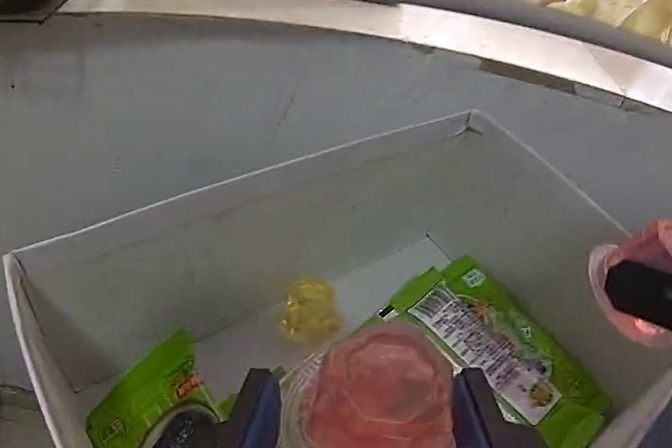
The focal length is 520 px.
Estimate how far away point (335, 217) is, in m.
0.301
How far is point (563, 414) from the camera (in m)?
0.280
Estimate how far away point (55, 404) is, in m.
0.157
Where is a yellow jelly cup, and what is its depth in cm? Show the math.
Position in the image: (310, 311)
Endpoints: (302, 346), (324, 280)
Size in the image = √((324 - 302)² + (346 - 280)²) = 70 px
Physical size ≈ 4.2 cm
Distance = focal length × physical size / size in the image = 520 × 4.2 / 70 = 31.2 cm
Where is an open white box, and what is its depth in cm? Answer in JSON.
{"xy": [243, 228], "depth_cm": 25.4}
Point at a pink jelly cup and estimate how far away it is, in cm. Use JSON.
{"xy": [381, 408], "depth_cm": 10.2}
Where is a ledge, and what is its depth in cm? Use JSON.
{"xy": [264, 7], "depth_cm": 35.6}
